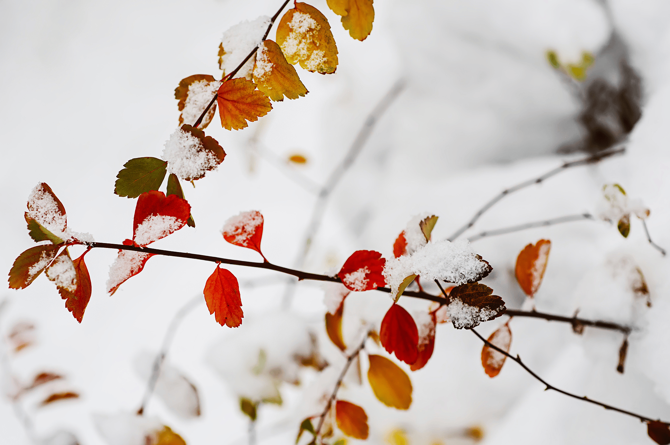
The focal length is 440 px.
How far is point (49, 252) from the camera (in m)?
0.15
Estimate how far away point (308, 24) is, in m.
0.17
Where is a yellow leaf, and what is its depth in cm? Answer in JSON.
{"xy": [276, 74], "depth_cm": 16.4}
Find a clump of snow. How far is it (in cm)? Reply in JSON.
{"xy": [436, 265], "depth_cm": 15.4}
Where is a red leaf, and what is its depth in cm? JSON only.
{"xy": [224, 297], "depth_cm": 16.3}
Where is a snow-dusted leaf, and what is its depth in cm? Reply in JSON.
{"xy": [80, 290], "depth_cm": 15.6}
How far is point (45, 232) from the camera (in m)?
0.15
